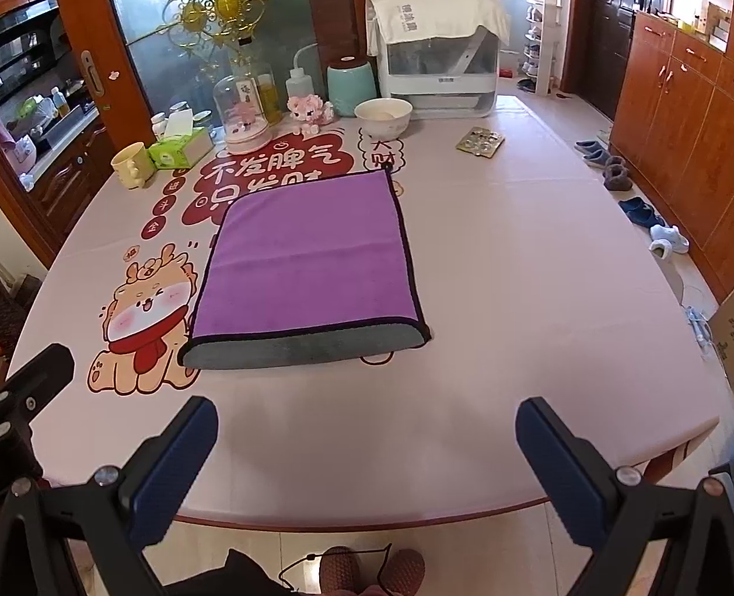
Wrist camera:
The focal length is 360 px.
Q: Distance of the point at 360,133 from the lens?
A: 69.6 centimetres.
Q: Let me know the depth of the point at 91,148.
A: 137.6 centimetres.
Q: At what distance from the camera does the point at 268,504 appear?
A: 30.0 centimetres.
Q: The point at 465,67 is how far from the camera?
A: 60.7 centimetres.
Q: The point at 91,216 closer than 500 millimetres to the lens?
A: No.
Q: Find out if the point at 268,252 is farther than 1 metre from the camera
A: No.
